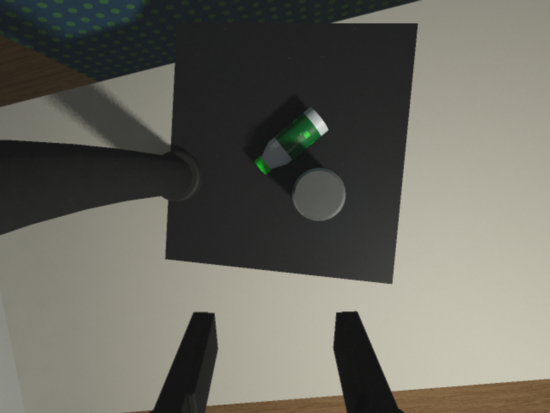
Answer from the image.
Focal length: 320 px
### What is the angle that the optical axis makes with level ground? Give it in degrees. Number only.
81

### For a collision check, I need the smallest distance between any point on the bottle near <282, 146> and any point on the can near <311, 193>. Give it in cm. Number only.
3.5

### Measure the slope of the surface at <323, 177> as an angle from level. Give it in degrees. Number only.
0

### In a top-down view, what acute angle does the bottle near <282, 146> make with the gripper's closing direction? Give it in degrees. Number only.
38

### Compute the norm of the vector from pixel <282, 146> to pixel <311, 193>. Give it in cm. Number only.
10.7

